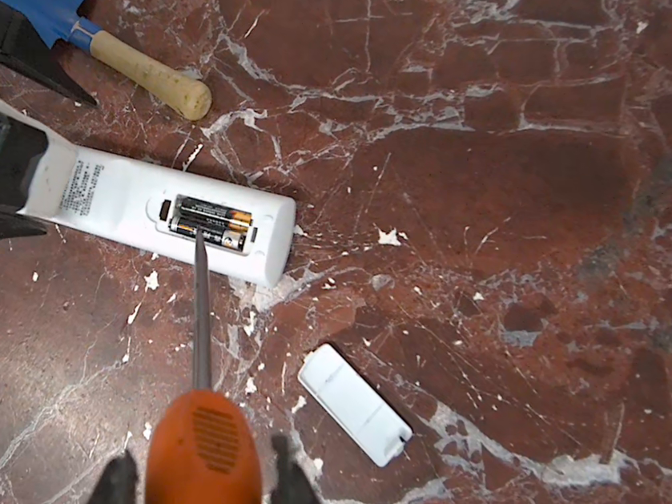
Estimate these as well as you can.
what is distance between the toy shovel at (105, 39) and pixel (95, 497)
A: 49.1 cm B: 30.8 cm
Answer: B
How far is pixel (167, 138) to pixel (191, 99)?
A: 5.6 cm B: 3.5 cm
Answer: B
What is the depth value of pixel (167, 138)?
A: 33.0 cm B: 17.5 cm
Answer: A
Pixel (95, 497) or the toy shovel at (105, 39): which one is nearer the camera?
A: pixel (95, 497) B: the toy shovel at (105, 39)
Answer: A
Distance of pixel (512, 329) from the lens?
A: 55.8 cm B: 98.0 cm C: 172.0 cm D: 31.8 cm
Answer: D
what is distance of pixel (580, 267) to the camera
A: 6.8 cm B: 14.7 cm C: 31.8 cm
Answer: C
